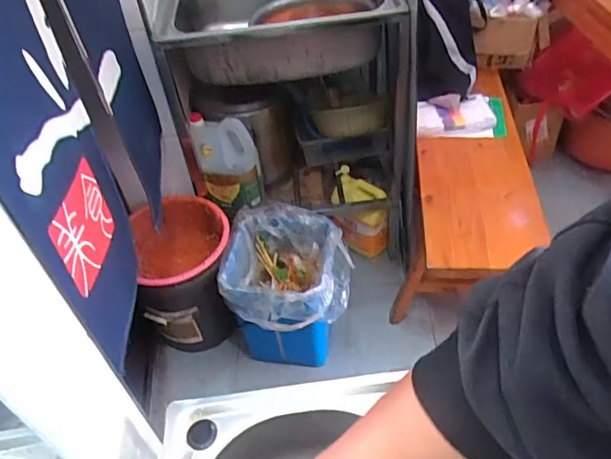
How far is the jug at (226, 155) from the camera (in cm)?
146.0
